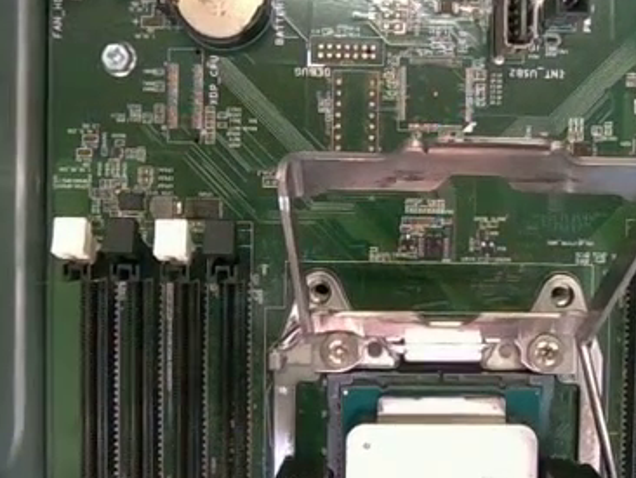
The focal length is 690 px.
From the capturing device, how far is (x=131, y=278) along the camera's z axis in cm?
15.2

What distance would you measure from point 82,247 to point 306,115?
0.056 m

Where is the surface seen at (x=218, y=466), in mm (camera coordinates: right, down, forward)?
(-23, 52, 163)

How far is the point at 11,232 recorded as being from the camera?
0.512 feet

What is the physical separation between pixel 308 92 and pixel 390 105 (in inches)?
0.75

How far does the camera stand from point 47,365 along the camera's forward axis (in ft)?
0.543

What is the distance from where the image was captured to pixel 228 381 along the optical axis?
0.162 metres

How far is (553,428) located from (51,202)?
0.127 metres

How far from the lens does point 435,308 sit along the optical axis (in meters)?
0.159

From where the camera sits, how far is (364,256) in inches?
6.29

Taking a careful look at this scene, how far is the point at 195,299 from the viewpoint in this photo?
6.30 inches

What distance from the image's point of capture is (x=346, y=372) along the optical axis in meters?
0.158

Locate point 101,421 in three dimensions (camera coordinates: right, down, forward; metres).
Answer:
(-0.049, 0.042, 0.165)

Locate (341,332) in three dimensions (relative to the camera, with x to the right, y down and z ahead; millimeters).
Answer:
(5, 21, 153)

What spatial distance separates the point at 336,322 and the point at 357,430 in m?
0.024

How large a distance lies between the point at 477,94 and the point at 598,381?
73mm

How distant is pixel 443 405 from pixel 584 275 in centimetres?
4.5

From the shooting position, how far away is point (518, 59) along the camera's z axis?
15.5 centimetres
